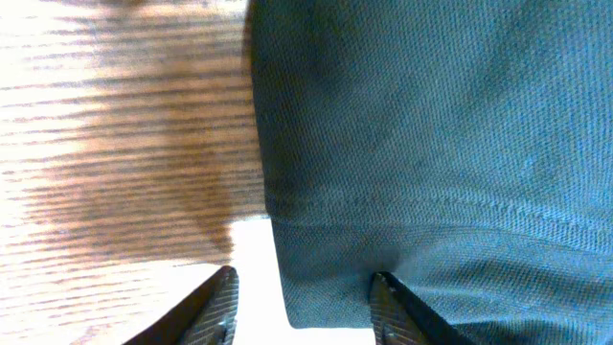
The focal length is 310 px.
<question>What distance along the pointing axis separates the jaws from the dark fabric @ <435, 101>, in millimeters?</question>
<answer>Roughly 8 mm.</answer>
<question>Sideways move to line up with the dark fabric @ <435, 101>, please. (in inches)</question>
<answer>1.3 in to the right, approximately.</answer>
